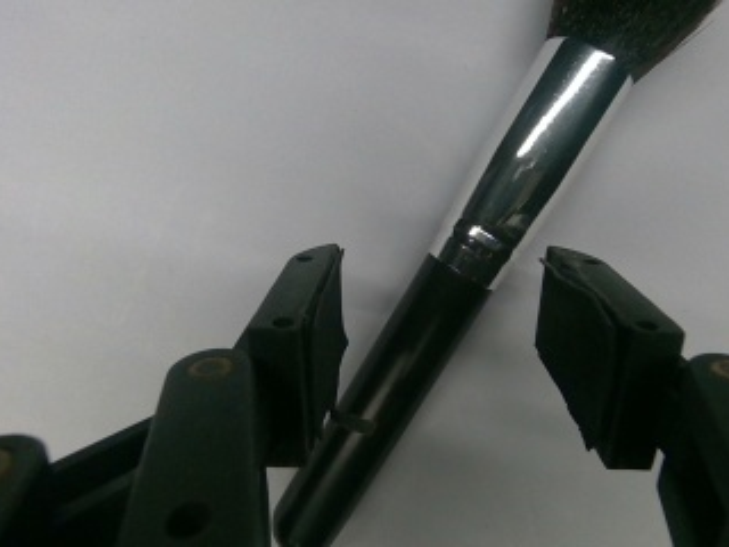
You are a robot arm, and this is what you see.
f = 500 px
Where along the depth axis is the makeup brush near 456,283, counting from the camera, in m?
Roughly 0.103 metres
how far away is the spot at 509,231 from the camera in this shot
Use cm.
Roughly 10.0 centimetres
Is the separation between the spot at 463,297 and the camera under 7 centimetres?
No
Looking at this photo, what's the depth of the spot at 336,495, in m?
Roughly 0.106 metres
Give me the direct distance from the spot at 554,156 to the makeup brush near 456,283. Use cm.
Roughly 3.2 centimetres
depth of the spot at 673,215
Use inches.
Roughly 4.4 inches
